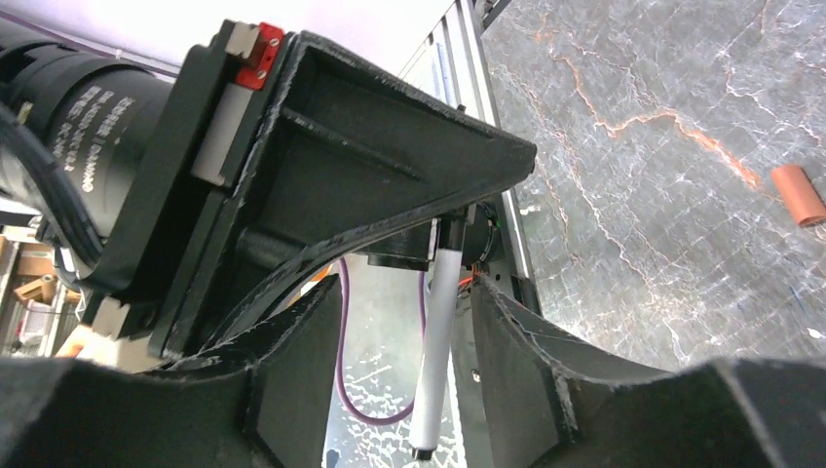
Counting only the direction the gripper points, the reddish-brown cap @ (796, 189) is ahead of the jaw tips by 70 mm.
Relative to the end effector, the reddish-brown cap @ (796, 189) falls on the right.
